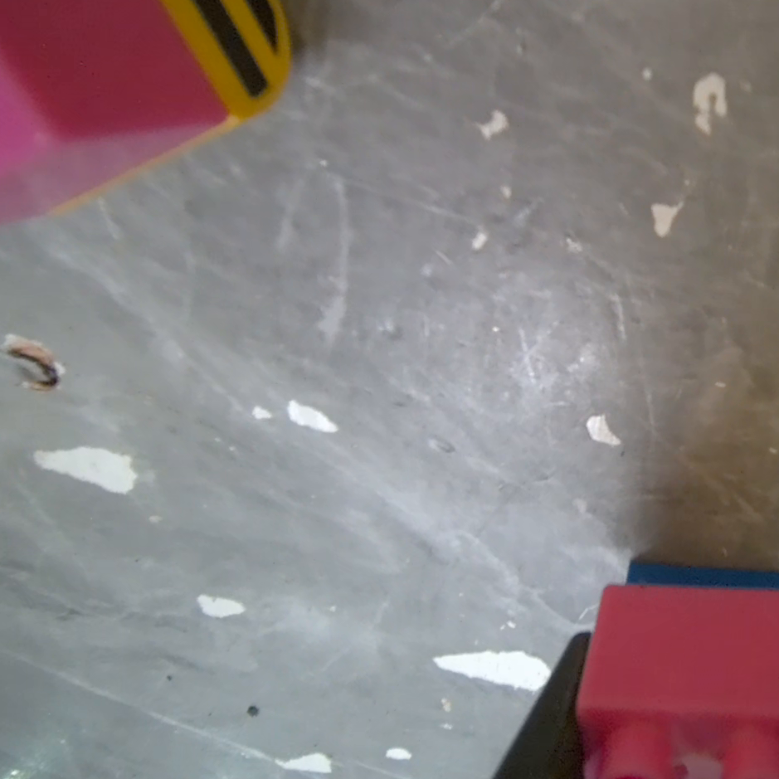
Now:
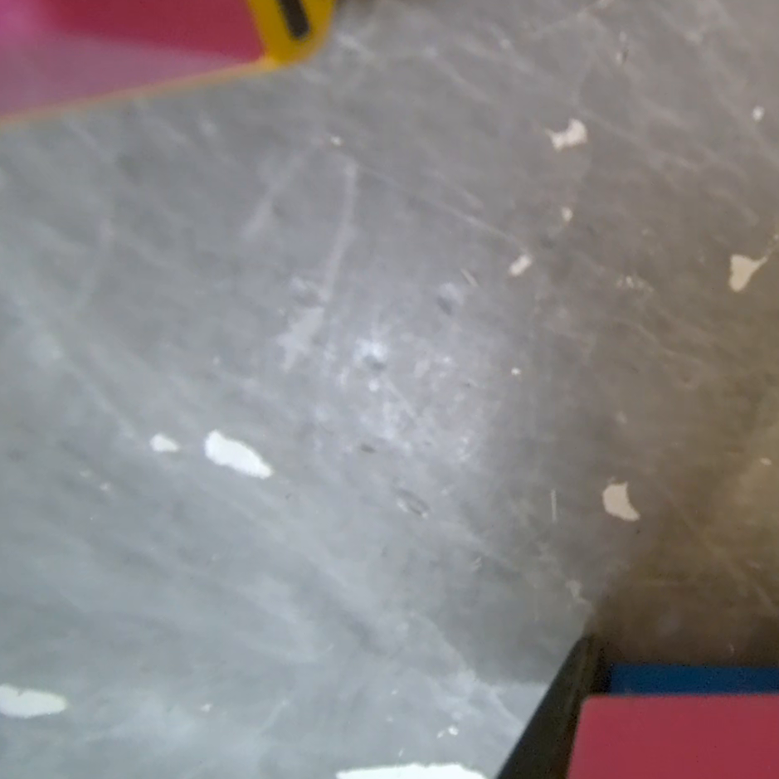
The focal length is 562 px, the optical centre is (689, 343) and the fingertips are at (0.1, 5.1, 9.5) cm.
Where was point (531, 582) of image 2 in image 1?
[545, 502]
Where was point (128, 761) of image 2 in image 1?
[291, 648]
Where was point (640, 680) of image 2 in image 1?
[648, 575]
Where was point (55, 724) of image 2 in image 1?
[240, 622]
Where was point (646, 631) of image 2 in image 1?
[648, 539]
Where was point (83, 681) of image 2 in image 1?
[250, 591]
